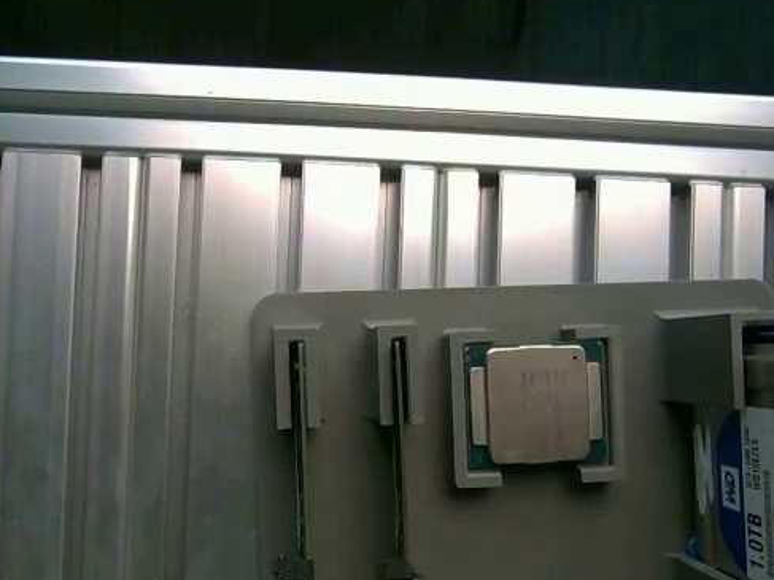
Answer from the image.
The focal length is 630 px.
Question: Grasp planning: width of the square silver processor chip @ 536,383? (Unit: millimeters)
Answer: 38

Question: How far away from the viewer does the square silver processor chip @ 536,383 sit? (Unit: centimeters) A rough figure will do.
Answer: 23

